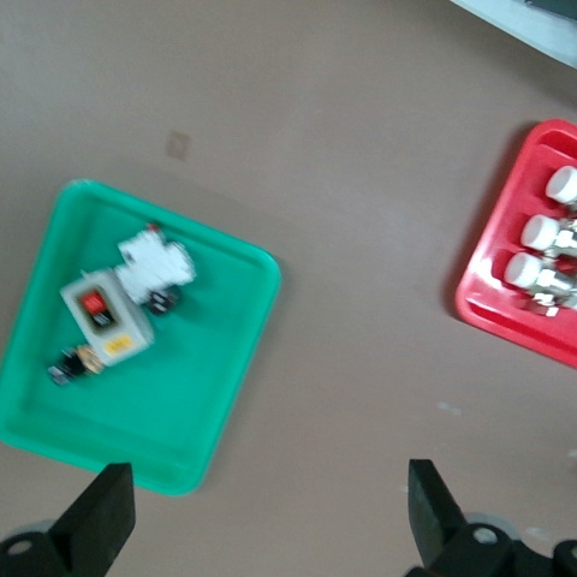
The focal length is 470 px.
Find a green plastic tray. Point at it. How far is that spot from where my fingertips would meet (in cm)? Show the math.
Where the fingertips would meet: pixel (273, 469), depth ≈ 16.4 cm
Green plastic tray: pixel (153, 414), depth ≈ 58.7 cm
Forward = object depth − fingertip depth = 58.7 − 16.4 = 42.3 cm
Right of the fingertips ≈ -17.9 cm
Down from the fingertips ≈ 9.0 cm
Straight-line distance = √(forward² + right² + down²) = √(42.3² + (-17.9)² + 9.0²) = 46.8 cm
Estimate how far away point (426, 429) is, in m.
0.622
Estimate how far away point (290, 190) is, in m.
0.555
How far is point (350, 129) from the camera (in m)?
0.548
